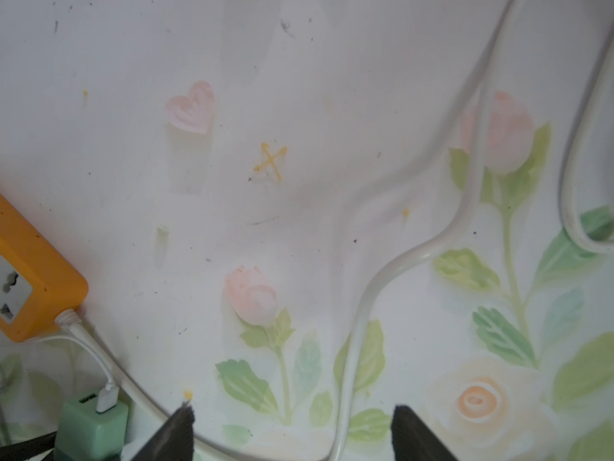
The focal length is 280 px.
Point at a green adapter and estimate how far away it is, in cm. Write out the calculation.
Position in the image: (91, 434)
Edges: (58, 426), (124, 440)
Size in pixels = sqrt((124 - 58)**2 + (440 - 426)**2) = 67 px
Physical size ~ 4.7 cm
Distance = focal length * physical size / size in pixels = 280 * 4.7 / 67 = 19.6 cm
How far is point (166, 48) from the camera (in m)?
0.20
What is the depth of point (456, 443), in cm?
19.3
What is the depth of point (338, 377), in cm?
20.2
